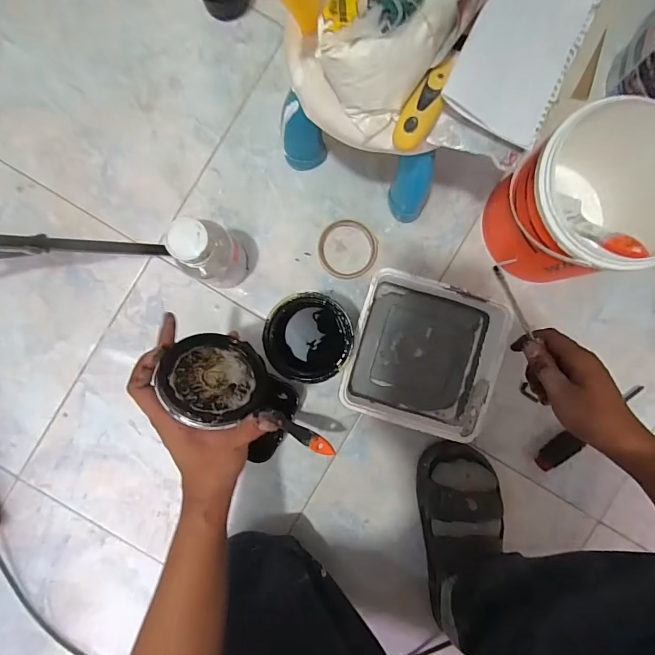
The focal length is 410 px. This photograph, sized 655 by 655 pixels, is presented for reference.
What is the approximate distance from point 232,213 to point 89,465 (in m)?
0.44

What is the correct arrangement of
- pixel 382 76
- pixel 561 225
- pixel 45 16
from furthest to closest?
pixel 45 16 > pixel 561 225 > pixel 382 76

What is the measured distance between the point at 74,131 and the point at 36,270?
0.705 feet

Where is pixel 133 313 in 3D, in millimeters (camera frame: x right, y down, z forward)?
(-291, -21, 612)

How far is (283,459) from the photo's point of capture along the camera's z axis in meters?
0.61

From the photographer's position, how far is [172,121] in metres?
0.61

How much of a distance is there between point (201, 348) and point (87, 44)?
53.7 centimetres

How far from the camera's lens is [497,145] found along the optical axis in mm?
409

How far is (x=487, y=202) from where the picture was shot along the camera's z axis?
0.61 meters

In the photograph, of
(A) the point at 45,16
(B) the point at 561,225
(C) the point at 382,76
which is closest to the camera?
(C) the point at 382,76

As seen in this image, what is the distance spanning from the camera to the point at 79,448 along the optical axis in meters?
0.61

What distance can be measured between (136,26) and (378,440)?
2.336 feet

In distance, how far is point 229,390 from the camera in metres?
0.39

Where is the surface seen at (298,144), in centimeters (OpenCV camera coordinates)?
(-3.9, -24.7, 55.2)

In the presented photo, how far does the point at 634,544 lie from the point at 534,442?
204mm

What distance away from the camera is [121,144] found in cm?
60.9

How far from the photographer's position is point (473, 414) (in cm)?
56.1

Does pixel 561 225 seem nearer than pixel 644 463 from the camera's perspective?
No

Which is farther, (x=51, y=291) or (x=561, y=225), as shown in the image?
(x=51, y=291)

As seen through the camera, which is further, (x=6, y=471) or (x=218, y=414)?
(x=6, y=471)

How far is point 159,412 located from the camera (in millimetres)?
371

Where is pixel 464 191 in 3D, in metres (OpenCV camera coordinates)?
(0.208, -0.207, 0.619)

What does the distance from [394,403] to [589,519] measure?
1.113 ft
